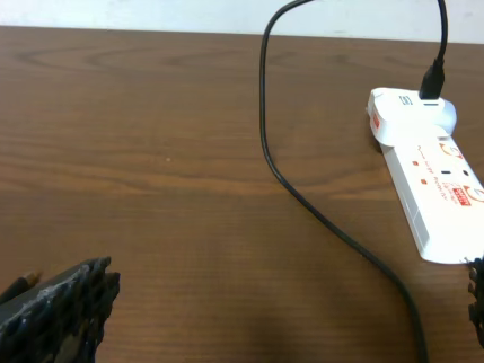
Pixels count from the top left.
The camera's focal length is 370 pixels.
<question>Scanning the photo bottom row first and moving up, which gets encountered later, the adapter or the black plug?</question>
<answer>the black plug</answer>
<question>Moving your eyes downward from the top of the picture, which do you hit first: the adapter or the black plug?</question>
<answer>the black plug</answer>
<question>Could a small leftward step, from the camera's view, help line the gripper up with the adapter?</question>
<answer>no</answer>
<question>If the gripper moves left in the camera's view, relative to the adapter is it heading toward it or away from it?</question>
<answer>away from it</answer>
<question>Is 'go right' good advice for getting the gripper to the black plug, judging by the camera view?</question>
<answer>yes</answer>
